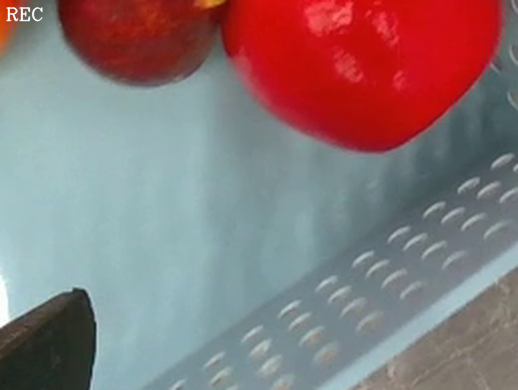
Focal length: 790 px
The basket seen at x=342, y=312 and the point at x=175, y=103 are 9.3 cm apart.
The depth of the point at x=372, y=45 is 20.3 cm.
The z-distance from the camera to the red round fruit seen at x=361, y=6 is 20.0 cm.
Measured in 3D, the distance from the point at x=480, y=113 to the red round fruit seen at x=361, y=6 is 9.6 cm.
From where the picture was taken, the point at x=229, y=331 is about 27.0 cm away.
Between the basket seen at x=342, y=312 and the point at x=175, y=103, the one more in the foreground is the basket seen at x=342, y=312.
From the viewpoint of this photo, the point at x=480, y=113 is 27.8 cm away.
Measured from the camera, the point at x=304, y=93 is 21.6 cm away.
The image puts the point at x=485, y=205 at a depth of 23.6 cm.
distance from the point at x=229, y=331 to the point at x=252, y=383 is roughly 5.0 cm
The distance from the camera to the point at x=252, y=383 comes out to 22.1 cm.
